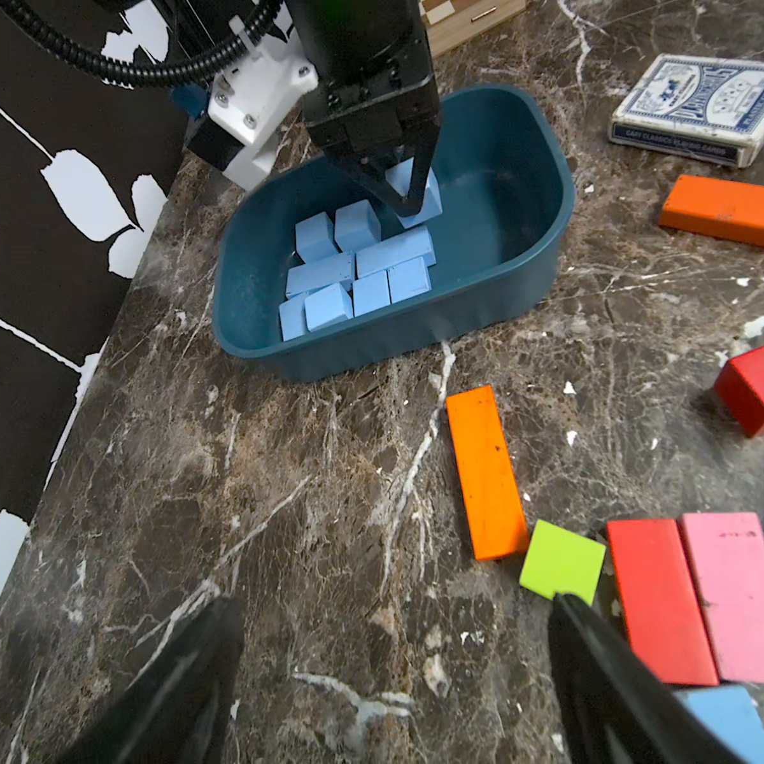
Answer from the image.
Prompt: How far from the tips of my gripper is the dark teal tray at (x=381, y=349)? No need to be exact. Write numbers in words.
Response: Twenty centimetres

Prompt: side-to-side offset of the lime cube from fingertips
No need to be exact. Write numbers in words.
Response: Right: eight centimetres

Prompt: Suppose you drive the end effector forward by 5.5 centimetres. Would you still come up short of the lime cube?
Response: Yes

